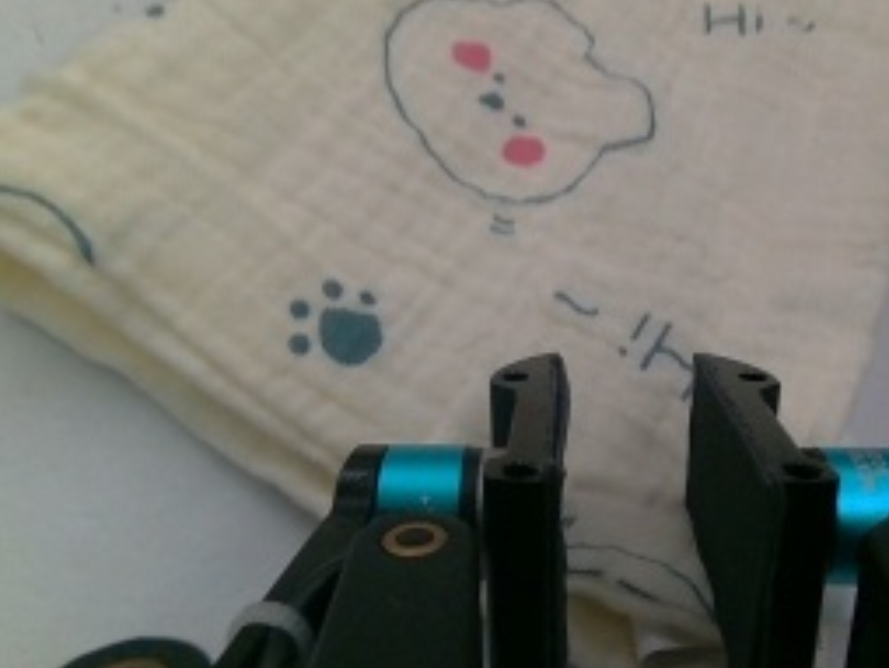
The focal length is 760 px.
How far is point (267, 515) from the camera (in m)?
0.11
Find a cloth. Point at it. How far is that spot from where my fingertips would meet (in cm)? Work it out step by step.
Where the fingertips would meet: at (618, 435), depth ≈ 11.4 cm
Cloth: at (376, 180), depth ≈ 13.3 cm
Forward = object depth - fingertip depth = 13.3 - 11.4 = 1.9 cm
Right of the fingertips ≈ -4.1 cm
Down from the fingertips ≈ -4.3 cm
Total distance = sqrt(forward^2 + right^2 + down^2) = sqrt(1.9^2 + (-4.1)^2 + (-4.3)^2) = 6.2 cm
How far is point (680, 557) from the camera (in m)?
0.09
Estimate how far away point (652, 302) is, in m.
0.13
